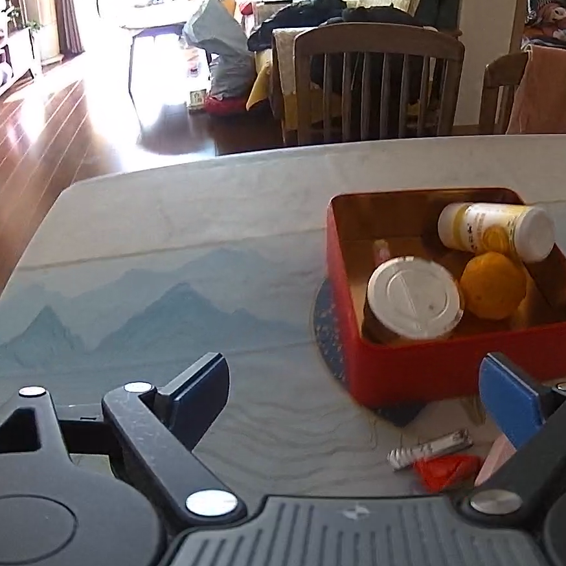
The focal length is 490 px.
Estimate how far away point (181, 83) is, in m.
2.892
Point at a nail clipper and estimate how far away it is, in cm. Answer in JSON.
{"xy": [429, 451], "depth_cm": 28.6}
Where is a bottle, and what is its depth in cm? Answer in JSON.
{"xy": [496, 227], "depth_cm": 37.6}
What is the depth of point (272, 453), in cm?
28.9
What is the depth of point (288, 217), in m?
0.499
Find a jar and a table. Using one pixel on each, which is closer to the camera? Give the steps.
Jar: at (412, 294), depth ≈ 35.6 cm
Table: at (153, 279), depth ≈ 41.5 cm
Comparison: 35.6 < 41.5
Closer: jar
